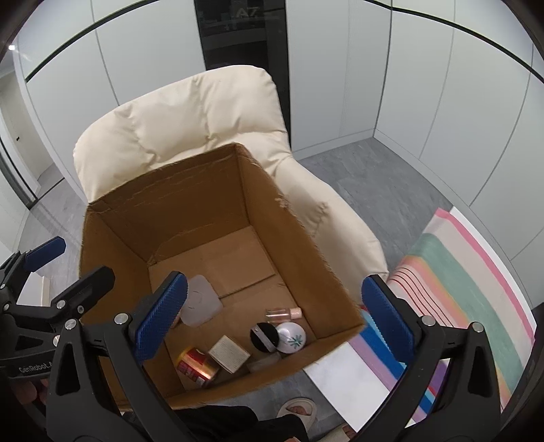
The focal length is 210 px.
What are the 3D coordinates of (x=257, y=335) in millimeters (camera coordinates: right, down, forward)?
(-26, 200, 305)

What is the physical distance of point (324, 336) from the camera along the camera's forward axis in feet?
0.870

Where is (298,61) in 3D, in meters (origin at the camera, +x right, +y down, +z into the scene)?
(0.118, -0.713, 0.783)

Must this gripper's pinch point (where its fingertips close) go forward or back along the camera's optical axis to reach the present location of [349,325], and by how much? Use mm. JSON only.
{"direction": "forward", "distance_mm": 43}

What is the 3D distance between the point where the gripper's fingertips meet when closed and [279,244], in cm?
17.6

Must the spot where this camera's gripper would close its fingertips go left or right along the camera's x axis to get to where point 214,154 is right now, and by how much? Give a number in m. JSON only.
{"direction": "left", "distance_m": 0.091}

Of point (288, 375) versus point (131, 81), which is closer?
point (288, 375)

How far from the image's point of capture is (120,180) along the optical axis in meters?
0.367

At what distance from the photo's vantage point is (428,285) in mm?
303

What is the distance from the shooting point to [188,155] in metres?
0.453

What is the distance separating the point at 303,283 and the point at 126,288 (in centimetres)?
29.2

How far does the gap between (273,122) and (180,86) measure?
0.235m

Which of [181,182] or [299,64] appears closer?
[181,182]

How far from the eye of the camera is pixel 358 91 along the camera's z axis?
3.439 feet

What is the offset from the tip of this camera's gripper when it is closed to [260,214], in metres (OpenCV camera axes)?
(-0.021, -0.036, 0.209)

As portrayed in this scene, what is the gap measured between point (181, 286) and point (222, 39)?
34.39 inches

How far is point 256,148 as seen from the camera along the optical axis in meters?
0.452

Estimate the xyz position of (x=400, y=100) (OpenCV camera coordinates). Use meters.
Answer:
(0.828, -0.744, 1.030)

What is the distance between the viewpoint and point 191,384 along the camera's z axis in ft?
0.842

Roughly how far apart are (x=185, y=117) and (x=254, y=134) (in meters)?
0.165

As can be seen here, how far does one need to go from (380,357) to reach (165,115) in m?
0.621

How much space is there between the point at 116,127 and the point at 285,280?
0.483 meters

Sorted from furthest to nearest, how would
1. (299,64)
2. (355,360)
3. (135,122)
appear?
(299,64) → (135,122) → (355,360)

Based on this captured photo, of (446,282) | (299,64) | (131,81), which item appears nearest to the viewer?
(446,282)

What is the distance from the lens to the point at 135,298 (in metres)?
0.289

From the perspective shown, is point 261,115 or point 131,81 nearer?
point 261,115

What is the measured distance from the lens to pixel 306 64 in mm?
809
